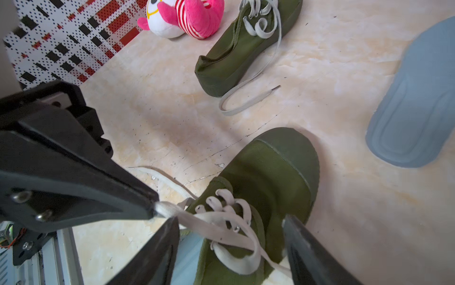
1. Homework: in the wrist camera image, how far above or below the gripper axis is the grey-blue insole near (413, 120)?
Up by 2.4cm
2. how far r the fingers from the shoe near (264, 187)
8.8cm
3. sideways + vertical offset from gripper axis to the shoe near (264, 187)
Right by 3.8cm, down by 3.3cm
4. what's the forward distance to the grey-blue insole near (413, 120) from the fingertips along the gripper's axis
11.5cm
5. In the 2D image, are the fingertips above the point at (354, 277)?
Yes
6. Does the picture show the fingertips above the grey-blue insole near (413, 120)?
No
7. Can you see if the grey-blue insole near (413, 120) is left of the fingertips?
No
